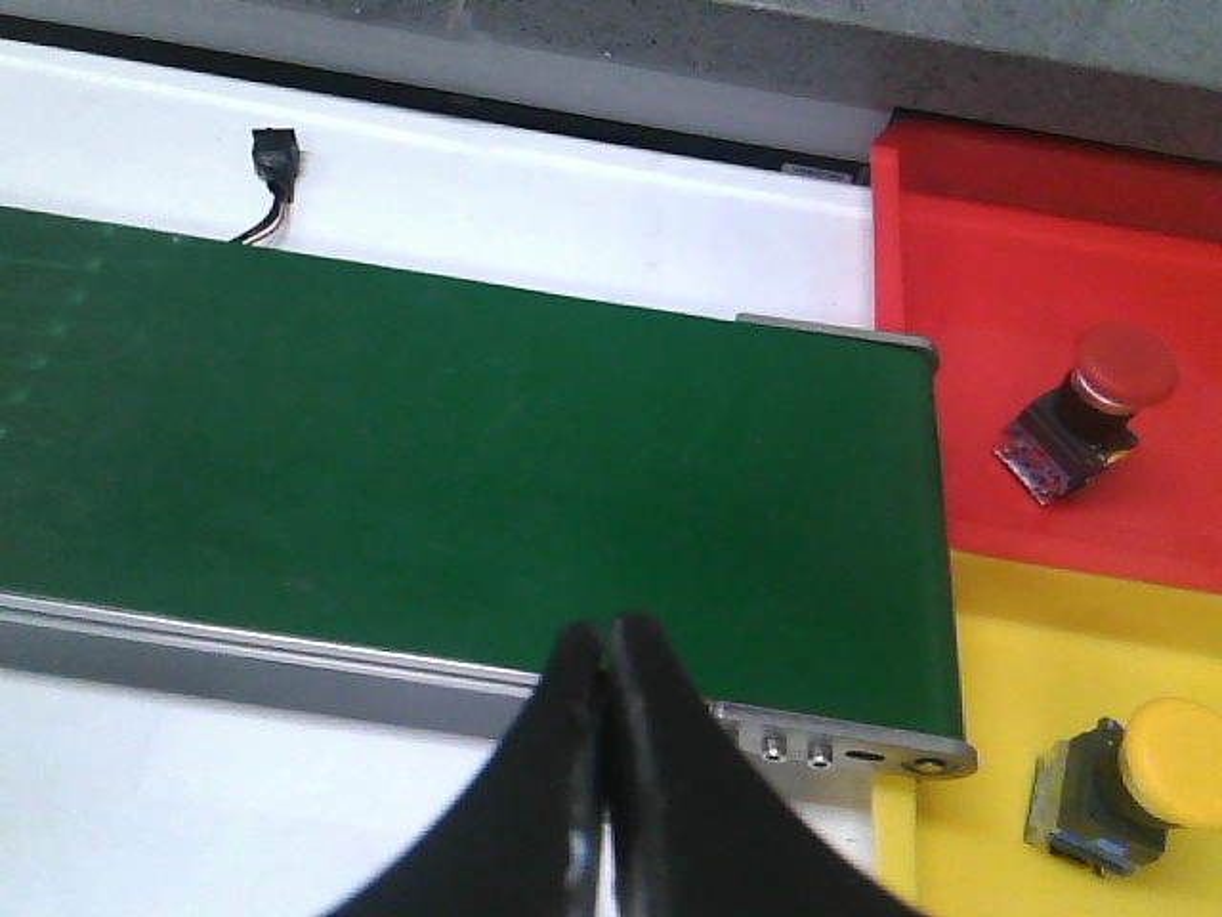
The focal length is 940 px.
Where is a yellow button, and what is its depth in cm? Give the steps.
Location: (1144, 774)
Edges: (1170, 698), (1170, 824)
Apparent size = 824 - 698 = 126 px
True size: about 3.6 cm
Depth = focal length * true size / apparent size = 940 * 3.6 / 126 = 26.9 cm
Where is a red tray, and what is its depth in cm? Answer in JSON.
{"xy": [1012, 230], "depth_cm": 50.3}
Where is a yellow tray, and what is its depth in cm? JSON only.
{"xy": [1012, 652], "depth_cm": 36.6}
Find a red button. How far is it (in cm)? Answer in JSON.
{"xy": [1087, 409], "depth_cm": 36.5}
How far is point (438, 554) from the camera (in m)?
0.29
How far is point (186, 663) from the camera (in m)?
0.30
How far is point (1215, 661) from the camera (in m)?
0.37
